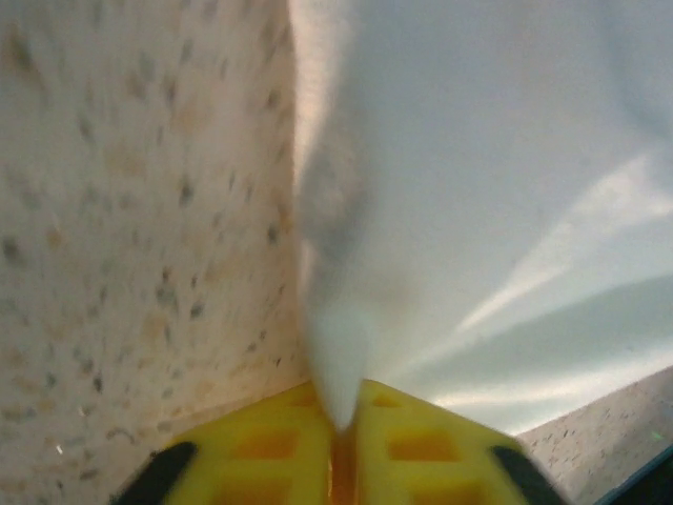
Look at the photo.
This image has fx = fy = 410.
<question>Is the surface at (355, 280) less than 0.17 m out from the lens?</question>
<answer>Yes</answer>
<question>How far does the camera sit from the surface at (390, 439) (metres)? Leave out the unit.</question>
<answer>0.067</answer>
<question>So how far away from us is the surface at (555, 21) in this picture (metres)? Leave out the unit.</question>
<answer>0.085</answer>
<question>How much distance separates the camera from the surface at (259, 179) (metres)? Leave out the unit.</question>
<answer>0.070</answer>
